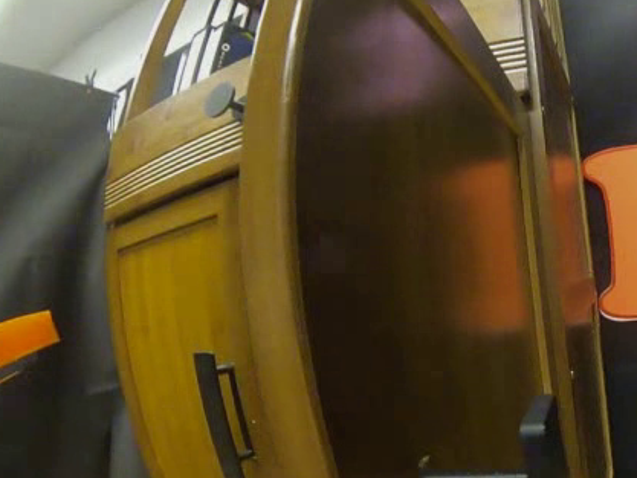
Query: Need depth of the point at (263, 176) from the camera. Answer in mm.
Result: 139 millimeters.
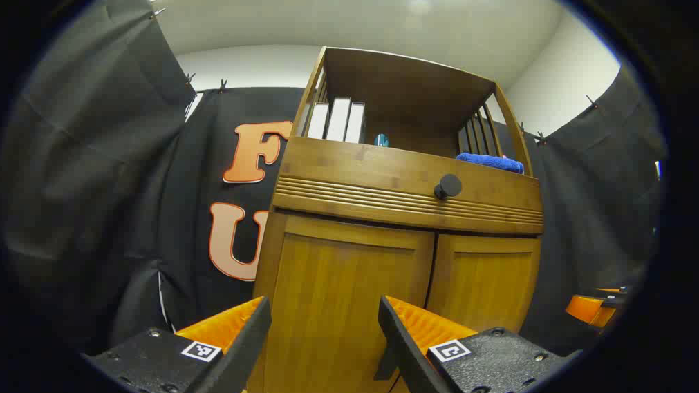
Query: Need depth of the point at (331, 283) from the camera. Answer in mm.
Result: 299 millimeters.
